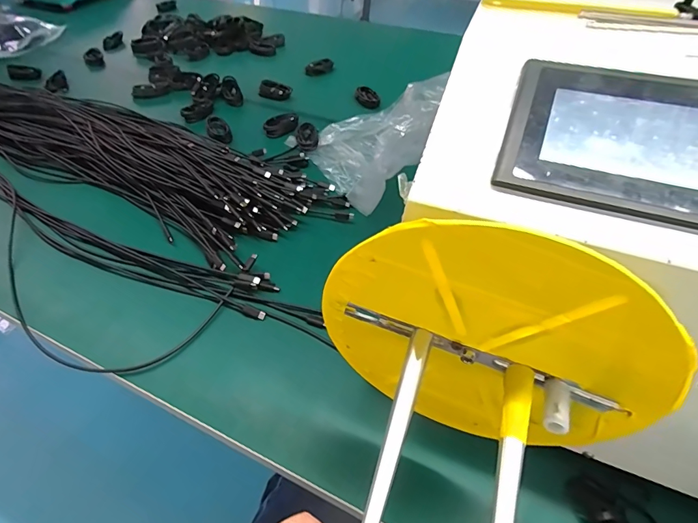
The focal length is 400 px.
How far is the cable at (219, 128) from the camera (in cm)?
76.7
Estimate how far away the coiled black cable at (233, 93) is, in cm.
86.3
